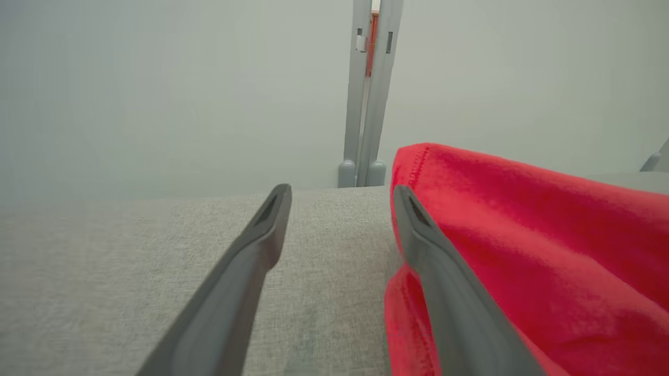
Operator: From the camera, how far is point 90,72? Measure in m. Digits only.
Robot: 0.407
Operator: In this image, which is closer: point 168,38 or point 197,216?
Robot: point 197,216
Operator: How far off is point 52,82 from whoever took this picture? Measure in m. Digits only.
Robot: 0.405
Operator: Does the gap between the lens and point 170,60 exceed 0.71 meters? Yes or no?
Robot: no
